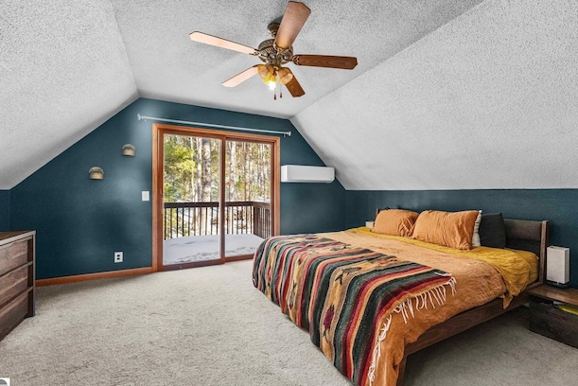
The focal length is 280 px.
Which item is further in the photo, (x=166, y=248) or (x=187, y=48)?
(x=166, y=248)

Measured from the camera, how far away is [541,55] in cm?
186

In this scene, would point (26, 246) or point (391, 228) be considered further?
point (391, 228)

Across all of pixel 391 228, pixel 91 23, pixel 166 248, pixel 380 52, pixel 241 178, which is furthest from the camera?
pixel 241 178

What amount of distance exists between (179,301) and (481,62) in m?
3.48

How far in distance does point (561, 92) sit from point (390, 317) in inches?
81.6

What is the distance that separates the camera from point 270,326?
234 cm

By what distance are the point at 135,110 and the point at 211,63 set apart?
166 cm

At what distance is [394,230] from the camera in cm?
359

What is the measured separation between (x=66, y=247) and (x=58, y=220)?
34 centimetres

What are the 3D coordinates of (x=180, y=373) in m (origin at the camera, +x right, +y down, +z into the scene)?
(-0.69, 1.14, 1.76)

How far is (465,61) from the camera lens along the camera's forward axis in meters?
2.19

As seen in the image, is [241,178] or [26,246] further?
[241,178]

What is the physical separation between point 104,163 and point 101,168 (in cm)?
8

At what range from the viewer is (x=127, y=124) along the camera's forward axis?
3.73m

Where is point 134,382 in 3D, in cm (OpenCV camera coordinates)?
(-92, 114, 167)

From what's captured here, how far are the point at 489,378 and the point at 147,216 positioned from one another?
3942 millimetres

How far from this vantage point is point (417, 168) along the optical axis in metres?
3.70

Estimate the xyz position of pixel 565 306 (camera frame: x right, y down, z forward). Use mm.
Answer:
(2202, 901, 2158)

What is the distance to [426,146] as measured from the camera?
3258 millimetres

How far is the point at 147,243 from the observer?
3.85 meters

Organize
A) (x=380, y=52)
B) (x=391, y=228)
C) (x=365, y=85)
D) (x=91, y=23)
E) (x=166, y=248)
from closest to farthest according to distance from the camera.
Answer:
(x=91, y=23)
(x=380, y=52)
(x=365, y=85)
(x=391, y=228)
(x=166, y=248)

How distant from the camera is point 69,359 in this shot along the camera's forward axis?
188 cm
